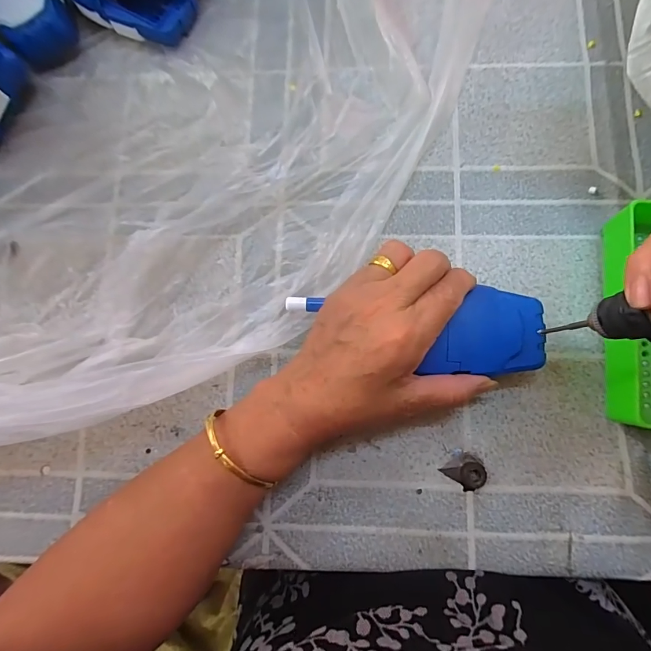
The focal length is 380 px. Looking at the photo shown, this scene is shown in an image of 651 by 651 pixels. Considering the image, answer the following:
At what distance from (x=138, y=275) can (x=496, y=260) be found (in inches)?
10.22

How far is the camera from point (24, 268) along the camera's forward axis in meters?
0.29

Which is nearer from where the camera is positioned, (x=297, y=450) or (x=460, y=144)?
(x=297, y=450)

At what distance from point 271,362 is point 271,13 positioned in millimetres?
285

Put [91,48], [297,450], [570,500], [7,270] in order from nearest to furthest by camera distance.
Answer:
[297,450]
[570,500]
[7,270]
[91,48]

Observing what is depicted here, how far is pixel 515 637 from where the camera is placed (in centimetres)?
20.8

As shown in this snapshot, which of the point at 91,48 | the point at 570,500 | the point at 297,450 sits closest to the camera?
the point at 297,450

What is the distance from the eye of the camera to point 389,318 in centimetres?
20.6

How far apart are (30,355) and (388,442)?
246mm

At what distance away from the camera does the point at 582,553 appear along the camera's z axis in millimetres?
240

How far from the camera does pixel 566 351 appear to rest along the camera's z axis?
0.870ft

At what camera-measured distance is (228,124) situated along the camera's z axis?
30.1 cm

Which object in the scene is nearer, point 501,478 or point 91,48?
point 501,478

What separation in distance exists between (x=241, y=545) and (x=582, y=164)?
371 millimetres

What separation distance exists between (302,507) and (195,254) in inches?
7.79

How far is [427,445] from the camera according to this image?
10.30 inches

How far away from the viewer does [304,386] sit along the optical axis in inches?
8.67

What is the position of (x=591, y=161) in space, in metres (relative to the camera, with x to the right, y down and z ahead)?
(0.204, -0.125, 0.283)

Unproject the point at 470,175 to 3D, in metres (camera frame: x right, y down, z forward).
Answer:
(0.113, -0.116, 0.289)

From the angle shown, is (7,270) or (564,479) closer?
(564,479)

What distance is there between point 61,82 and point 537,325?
409mm

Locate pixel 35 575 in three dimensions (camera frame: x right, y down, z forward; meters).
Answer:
(-0.159, 0.137, 0.216)

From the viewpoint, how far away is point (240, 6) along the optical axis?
0.32 meters
